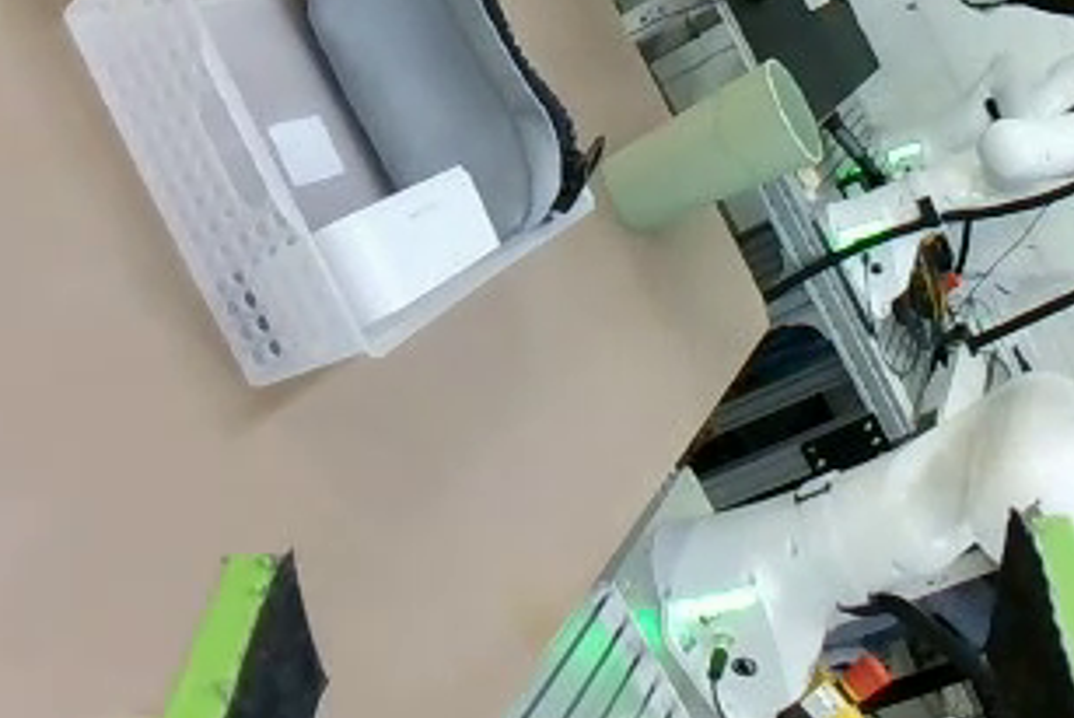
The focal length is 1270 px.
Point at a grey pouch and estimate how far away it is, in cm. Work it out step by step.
Position in the image: (404, 19)
Edge pixels: (365, 134), (512, 39)
Span in pixels = sqrt((512 - 365)^2 + (134 - 39)^2) = 175 px
Physical span: about 9.9 cm
Distance = focal length * physical span / span in pixels = 1270 * 9.9 / 175 = 71.8 cm
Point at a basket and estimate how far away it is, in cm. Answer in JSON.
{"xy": [187, 29], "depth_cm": 51.4}
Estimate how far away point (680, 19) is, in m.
2.038
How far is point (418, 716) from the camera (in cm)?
54.5
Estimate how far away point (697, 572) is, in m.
1.037
